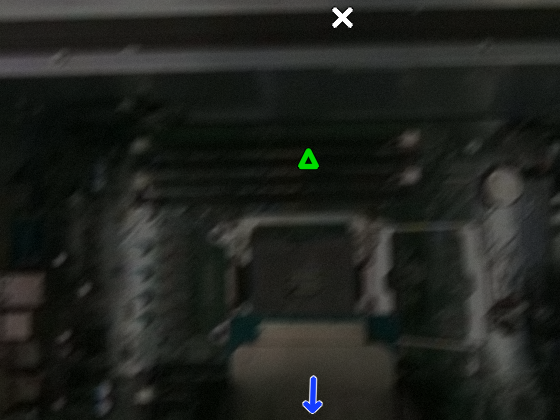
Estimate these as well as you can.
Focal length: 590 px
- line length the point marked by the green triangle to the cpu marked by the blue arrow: 7.8 inches
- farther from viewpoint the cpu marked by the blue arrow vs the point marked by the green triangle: the point marked by the green triangle
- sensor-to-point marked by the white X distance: 7.4 inches
